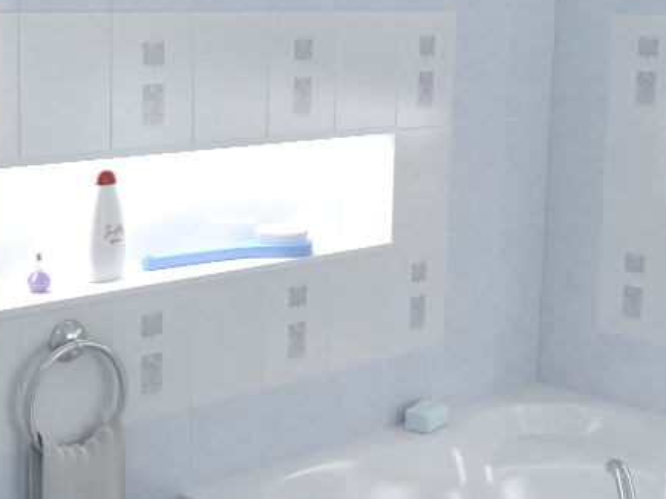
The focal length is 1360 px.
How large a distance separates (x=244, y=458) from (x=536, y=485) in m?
0.93

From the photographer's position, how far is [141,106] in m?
3.20

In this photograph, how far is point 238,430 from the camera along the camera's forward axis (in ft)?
11.8

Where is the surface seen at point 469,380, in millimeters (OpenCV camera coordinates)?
(424, 409, 4308)

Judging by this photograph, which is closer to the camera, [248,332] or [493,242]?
[248,332]

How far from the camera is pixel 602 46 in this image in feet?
14.0

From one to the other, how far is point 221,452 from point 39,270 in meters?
0.75

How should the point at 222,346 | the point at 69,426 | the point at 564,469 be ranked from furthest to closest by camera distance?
the point at 564,469 > the point at 222,346 > the point at 69,426

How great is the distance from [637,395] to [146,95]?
1.97m

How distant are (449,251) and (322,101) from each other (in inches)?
29.2

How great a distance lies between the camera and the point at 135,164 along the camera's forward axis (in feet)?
11.3

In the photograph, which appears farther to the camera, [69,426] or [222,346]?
[222,346]

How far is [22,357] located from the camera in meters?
3.06

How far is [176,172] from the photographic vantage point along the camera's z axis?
3558 mm

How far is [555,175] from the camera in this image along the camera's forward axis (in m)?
4.44

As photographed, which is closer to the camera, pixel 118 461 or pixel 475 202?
pixel 118 461

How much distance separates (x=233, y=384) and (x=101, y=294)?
0.53 metres

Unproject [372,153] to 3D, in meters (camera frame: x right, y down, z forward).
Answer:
(0.11, -0.28, 3.94)

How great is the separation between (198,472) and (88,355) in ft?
1.67

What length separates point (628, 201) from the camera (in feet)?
14.0

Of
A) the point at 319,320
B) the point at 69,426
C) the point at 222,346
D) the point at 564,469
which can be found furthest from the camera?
the point at 564,469

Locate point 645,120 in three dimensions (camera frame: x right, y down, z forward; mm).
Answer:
(947, -395, 4185)

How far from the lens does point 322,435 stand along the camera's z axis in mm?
3844
